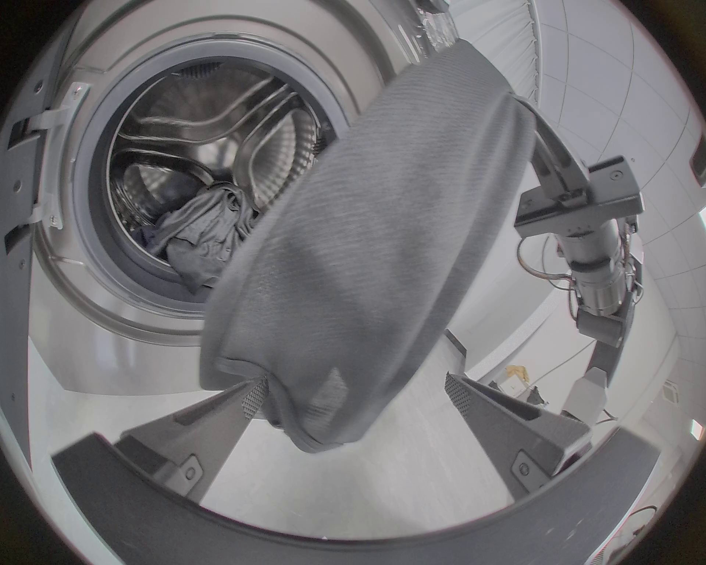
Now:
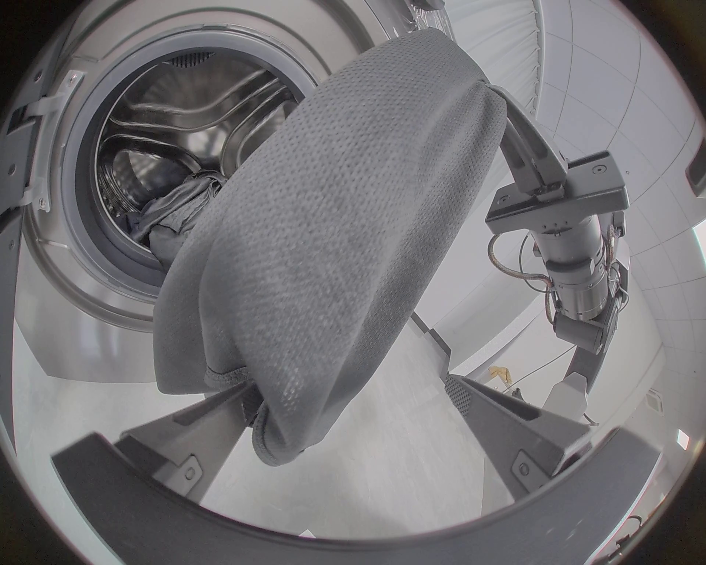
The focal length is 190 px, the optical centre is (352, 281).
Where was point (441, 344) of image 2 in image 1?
[456, 345]
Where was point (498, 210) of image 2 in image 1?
[524, 215]
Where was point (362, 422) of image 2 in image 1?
[382, 426]
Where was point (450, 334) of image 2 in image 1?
[465, 334]
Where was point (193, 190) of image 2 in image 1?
[208, 202]
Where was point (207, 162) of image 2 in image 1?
[220, 173]
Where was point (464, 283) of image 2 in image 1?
[477, 282]
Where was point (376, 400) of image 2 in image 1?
[395, 404]
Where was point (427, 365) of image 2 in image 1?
[444, 366]
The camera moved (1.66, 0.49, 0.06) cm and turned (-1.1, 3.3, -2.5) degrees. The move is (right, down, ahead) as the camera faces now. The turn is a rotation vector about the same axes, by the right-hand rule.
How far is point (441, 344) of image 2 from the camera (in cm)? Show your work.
In image 1: (456, 345)
Lens distortion: too large to triangulate
Estimated depth ≈ 231.1 cm
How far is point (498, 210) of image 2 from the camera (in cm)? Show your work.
In image 1: (524, 215)
Lens distortion: too large to triangulate
Estimated depth ≈ 12.6 cm
